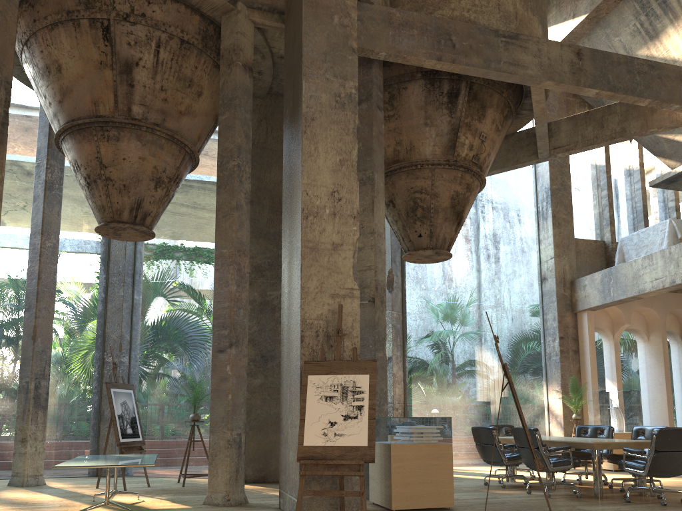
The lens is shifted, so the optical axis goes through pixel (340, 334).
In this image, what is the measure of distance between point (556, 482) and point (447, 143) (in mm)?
5157

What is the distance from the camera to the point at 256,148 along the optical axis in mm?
9693

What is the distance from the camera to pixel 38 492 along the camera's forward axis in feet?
26.8

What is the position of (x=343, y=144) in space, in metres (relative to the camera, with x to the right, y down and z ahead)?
(0.03, -2.03, 6.25)

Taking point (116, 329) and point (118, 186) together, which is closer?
point (118, 186)

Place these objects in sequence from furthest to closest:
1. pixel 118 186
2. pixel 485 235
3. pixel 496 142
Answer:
pixel 485 235 → pixel 496 142 → pixel 118 186

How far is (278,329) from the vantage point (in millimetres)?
9507

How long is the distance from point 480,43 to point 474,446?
4187 cm

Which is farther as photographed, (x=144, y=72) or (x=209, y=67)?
(x=209, y=67)

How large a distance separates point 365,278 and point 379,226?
2.45 ft

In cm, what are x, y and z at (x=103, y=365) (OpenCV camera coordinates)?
(-430, 56, 1059)

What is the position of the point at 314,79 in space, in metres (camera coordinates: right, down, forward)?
(-0.28, -2.73, 6.26)

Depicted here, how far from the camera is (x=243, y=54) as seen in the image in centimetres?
766

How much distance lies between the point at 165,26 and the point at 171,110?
3.32 ft

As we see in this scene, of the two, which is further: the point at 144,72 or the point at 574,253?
the point at 574,253

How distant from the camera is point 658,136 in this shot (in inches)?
508

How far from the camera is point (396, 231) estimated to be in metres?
9.67

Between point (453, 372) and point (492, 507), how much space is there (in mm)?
44188

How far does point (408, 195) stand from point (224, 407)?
4527 millimetres

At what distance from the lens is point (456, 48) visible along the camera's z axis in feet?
25.8

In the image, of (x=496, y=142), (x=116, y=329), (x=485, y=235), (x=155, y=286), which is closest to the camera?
(x=496, y=142)

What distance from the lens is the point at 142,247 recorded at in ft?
120

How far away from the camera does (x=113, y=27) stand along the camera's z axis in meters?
7.36
